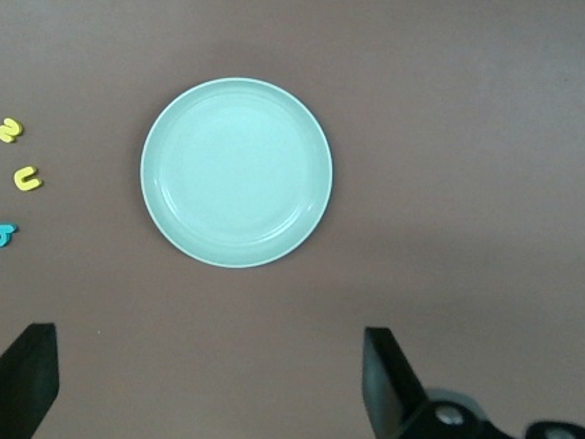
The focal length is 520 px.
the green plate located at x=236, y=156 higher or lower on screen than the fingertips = higher
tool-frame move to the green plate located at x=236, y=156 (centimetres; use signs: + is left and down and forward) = (0.0, -0.5, 39.6)
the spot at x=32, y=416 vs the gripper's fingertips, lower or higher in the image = lower
